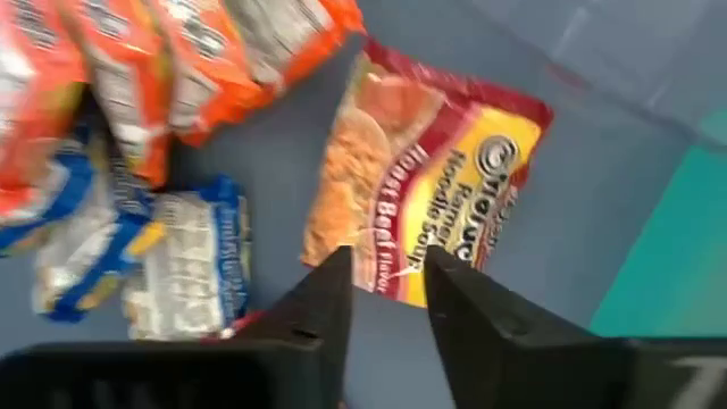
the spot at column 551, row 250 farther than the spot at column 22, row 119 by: 4.7 cm
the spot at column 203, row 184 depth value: 26.1 cm
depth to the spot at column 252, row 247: 26.5 cm
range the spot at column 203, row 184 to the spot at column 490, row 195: 19.2 cm
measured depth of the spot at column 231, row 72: 18.7 cm
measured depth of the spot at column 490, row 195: 18.4 cm
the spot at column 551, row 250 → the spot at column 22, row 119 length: 27.6 cm
